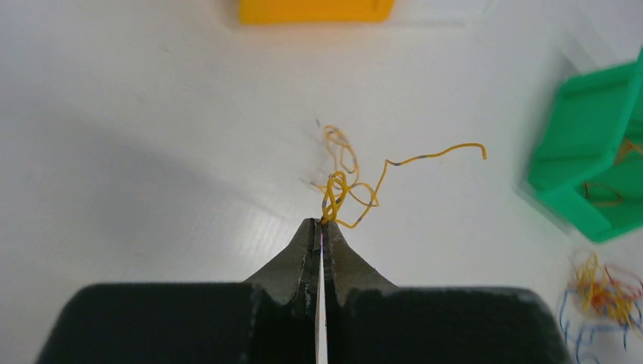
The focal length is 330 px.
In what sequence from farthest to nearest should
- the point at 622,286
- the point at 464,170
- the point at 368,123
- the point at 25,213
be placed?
the point at 622,286 > the point at 464,170 > the point at 368,123 > the point at 25,213

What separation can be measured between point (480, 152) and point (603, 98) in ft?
0.461

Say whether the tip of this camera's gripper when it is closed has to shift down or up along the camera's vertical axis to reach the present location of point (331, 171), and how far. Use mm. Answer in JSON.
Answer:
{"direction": "up", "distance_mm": 31}

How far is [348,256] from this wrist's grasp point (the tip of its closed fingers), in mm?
54

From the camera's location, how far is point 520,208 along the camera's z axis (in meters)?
0.370

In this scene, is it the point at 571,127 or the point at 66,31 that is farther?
the point at 571,127

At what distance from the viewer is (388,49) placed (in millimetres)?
300

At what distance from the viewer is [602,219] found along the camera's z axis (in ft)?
1.170

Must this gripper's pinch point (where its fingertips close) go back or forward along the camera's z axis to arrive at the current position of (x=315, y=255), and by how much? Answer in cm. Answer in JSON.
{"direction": "back", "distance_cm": 5.0}

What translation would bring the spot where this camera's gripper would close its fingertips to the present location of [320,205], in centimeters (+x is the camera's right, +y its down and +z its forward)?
(-0.3, -0.2, 12.5)

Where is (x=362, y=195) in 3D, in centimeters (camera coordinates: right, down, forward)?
(3.1, 0.9, 28.9)

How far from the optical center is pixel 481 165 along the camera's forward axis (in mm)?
345

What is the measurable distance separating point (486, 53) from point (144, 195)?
35.3 centimetres

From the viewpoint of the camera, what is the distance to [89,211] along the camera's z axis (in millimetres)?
212

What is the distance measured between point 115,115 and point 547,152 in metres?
0.414

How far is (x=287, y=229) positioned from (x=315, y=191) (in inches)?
1.50

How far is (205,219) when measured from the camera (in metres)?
0.240

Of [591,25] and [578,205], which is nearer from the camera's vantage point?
[578,205]

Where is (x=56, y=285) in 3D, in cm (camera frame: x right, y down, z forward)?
(-17.1, 6.3, 20.5)

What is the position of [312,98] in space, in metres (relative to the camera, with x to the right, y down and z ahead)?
(-0.012, -0.071, 0.271)

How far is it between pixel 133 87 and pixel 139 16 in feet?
0.162

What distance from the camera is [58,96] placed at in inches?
8.07

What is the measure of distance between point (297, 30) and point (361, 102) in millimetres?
79

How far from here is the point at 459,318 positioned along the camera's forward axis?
1.23 inches

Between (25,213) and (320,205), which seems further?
(320,205)

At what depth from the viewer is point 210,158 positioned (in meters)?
0.240

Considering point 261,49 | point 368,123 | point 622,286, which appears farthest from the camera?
point 622,286
